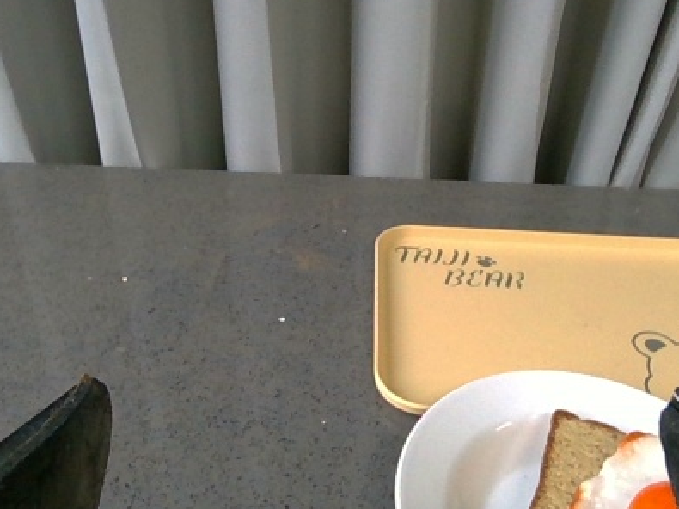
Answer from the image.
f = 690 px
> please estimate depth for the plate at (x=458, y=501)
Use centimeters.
36.3 centimeters.
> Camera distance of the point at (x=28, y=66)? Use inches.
Estimated at 26.2 inches.
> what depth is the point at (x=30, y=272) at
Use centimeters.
Estimated at 56.2 centimeters.
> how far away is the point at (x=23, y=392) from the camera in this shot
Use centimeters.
It's roughly 43.9 centimeters from the lens.
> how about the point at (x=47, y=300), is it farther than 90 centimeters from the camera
No.
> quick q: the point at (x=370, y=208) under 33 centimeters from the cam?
No.
